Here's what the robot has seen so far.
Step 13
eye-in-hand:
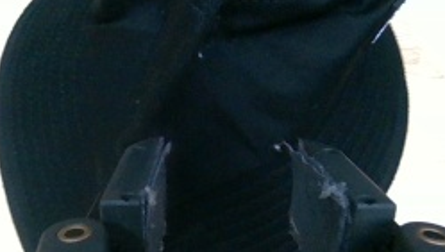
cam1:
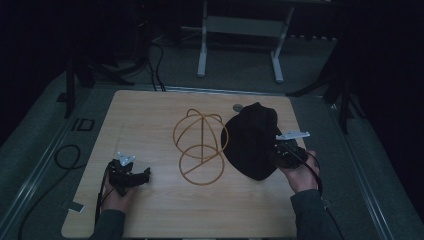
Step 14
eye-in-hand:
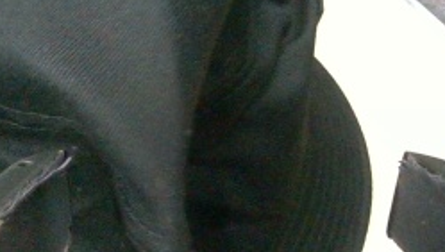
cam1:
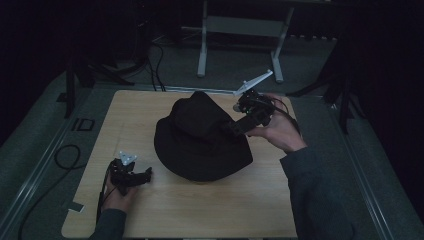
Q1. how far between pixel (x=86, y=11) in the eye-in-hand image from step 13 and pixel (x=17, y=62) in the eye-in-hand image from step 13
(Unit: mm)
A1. 53

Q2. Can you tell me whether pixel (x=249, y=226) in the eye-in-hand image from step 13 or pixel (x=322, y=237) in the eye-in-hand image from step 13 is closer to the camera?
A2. pixel (x=322, y=237) in the eye-in-hand image from step 13

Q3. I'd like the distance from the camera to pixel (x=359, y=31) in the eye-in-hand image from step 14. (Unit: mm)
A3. 471

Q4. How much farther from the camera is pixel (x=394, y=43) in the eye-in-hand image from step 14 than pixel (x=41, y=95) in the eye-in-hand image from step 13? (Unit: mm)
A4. 253

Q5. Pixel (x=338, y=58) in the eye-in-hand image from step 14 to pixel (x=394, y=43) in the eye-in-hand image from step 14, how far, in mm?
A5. 71

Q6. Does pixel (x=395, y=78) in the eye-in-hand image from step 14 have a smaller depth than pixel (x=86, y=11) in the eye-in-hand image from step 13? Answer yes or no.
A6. No

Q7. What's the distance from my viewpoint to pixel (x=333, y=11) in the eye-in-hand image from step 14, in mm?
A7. 479

